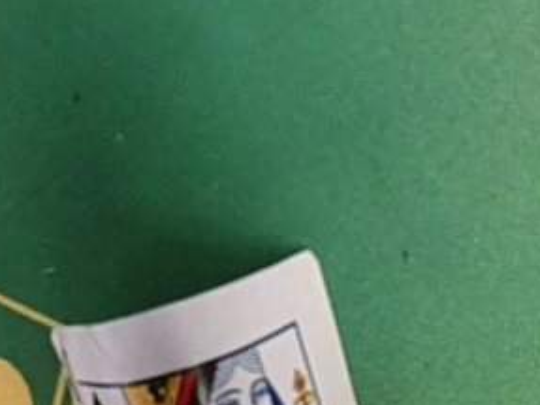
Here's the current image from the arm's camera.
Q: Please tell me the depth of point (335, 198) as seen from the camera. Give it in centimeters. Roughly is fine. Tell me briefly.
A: The camera is separated from point (335, 198) by 10 cm.
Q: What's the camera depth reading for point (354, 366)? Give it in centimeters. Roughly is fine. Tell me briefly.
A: The camera depth at point (354, 366) is 10 cm.
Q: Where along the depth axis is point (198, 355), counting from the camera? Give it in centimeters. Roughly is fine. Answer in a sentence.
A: Seen from the camera, point (198, 355) lies at a depth of 8 cm.
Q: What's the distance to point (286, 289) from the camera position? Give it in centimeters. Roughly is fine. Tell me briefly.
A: Point (286, 289) lies at roughly 9 cm from the camera.
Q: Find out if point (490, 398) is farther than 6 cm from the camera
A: yes
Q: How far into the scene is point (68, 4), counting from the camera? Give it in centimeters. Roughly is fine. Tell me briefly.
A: Measured from the camera, point (68, 4) is 10 cm away.
